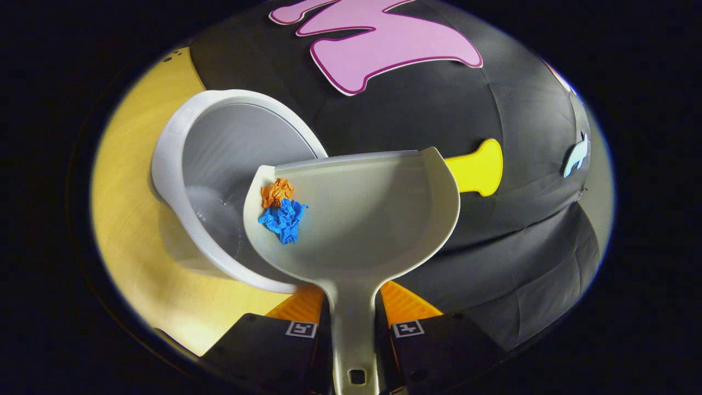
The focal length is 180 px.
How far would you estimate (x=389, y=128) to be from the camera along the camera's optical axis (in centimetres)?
31.1

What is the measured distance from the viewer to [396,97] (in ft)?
0.873

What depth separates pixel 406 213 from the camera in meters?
0.163

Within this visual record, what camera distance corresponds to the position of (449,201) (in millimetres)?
141

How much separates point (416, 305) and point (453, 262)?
1.757 feet

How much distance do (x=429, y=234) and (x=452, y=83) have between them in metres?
0.324

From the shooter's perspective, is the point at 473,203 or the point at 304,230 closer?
the point at 304,230

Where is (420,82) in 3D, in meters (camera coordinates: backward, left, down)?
(-0.234, -0.128, -0.252)

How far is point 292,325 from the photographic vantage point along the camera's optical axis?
63mm

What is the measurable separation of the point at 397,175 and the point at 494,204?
1.395 ft

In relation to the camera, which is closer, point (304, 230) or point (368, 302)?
point (368, 302)

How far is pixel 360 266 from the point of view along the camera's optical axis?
0.145m

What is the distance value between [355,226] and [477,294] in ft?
2.169

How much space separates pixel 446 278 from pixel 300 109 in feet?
2.280

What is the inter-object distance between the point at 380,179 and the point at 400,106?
21.4 centimetres

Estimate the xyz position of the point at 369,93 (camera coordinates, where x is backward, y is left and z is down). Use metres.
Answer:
(-0.267, -0.032, -0.227)

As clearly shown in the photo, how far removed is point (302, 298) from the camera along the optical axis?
100mm

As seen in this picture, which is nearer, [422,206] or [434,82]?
[422,206]

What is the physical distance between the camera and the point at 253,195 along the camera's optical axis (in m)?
0.160

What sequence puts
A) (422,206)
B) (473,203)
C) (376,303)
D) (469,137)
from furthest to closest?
(473,203), (469,137), (422,206), (376,303)

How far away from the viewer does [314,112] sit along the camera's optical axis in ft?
0.990

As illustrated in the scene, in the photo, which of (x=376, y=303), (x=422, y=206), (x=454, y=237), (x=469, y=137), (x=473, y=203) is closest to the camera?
(x=376, y=303)

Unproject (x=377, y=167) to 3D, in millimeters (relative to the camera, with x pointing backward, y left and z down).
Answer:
(-179, -27, -41)
